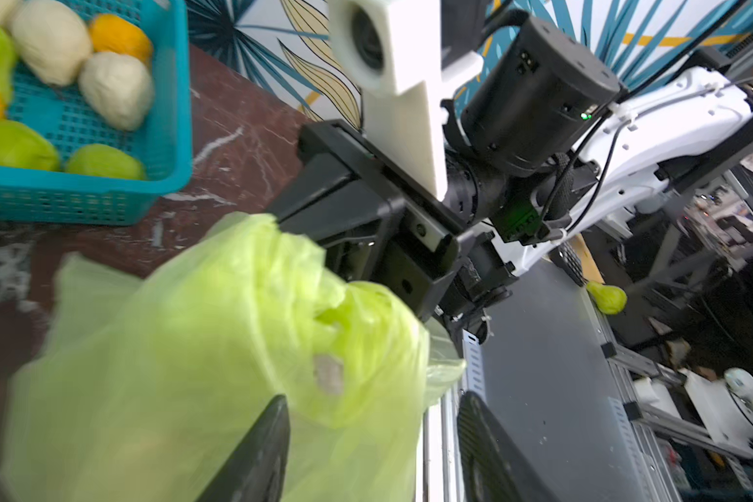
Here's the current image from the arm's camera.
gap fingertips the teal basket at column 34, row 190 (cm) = 30
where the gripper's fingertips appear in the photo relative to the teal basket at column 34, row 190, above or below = below
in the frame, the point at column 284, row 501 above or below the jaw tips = below
